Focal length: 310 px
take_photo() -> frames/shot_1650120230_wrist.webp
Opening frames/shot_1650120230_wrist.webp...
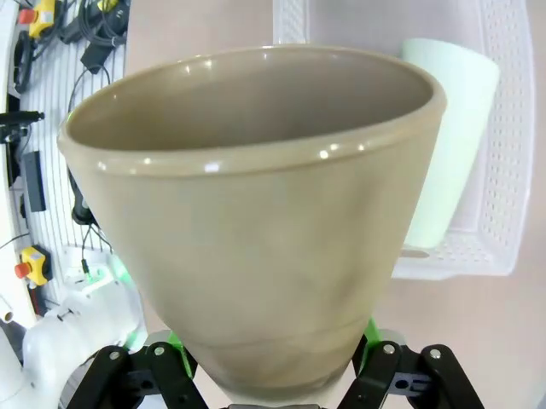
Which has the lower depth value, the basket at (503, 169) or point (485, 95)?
Point (485, 95).
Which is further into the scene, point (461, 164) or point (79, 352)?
Point (79, 352).
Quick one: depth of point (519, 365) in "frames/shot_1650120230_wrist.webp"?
0.286m.
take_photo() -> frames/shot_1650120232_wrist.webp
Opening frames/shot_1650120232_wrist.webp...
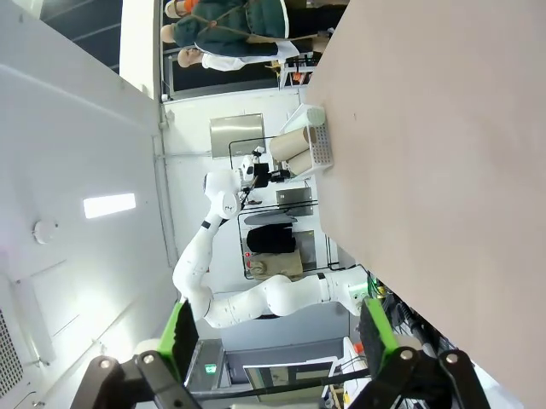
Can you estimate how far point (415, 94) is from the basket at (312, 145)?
0.553m.
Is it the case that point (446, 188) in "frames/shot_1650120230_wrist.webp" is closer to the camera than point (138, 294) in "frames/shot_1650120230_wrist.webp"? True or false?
True.
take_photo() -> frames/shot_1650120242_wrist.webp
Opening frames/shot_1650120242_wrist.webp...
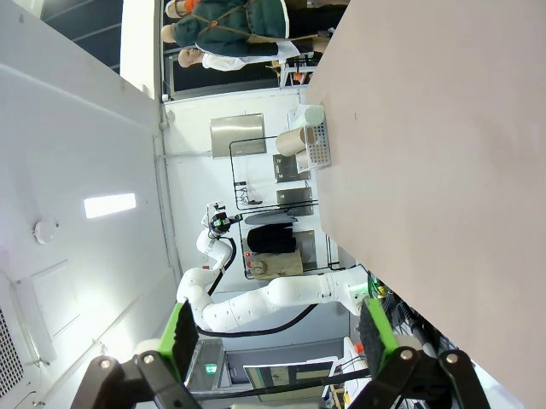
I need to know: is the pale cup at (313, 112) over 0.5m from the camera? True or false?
True.
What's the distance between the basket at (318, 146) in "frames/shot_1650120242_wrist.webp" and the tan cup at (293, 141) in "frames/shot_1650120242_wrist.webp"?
0.081m.
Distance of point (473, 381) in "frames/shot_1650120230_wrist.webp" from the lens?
0.308m.
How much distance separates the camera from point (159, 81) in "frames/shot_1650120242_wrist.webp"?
4.015m.
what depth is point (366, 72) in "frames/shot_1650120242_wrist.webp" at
0.538m.
